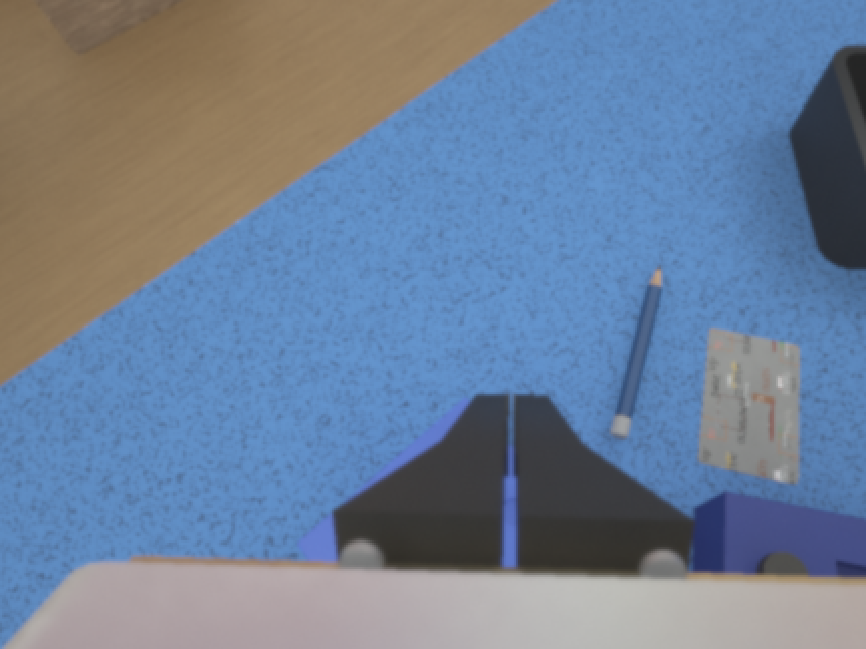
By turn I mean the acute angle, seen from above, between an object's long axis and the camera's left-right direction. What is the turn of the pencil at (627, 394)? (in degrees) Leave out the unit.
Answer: 69
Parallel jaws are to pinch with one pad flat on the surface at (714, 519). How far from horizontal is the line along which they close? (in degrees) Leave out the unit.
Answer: 0
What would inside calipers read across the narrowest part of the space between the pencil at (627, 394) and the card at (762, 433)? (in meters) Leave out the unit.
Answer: 0.034
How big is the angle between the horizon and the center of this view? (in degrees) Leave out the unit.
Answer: 64
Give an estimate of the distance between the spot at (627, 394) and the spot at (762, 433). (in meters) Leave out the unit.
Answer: 0.079
